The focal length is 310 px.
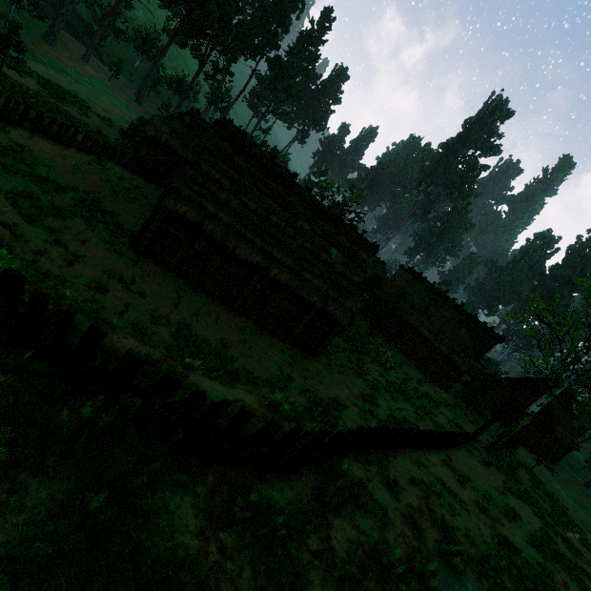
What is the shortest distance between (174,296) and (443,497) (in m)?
14.0

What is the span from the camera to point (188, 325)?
43.9ft

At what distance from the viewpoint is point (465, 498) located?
12.7m

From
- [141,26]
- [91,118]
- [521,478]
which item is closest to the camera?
[521,478]

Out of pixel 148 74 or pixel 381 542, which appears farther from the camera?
pixel 148 74

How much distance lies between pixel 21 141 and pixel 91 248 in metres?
7.54

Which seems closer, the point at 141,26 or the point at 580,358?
the point at 580,358

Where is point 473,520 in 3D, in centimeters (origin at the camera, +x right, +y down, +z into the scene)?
(670, 849, 1143)

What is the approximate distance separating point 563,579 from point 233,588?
15164mm

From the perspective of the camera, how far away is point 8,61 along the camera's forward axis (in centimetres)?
2362

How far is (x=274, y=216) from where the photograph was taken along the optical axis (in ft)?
57.1

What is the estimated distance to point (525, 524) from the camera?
45.7 feet

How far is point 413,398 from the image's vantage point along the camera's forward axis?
22.3 meters

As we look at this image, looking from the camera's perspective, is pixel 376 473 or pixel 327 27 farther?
pixel 327 27

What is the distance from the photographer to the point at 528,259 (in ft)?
257

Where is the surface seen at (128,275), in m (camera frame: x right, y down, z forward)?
(-7.42, -0.90, 13.65)

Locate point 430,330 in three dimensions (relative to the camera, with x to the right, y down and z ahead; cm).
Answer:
(1435, 373, 3224)

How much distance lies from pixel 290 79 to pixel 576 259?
77498 mm

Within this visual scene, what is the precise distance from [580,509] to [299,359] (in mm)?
32805

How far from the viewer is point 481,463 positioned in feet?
56.6

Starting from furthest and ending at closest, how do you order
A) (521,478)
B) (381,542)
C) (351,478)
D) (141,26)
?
1. (141,26)
2. (521,478)
3. (351,478)
4. (381,542)

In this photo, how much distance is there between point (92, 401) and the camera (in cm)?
415

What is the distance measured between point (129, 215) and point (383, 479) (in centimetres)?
1916
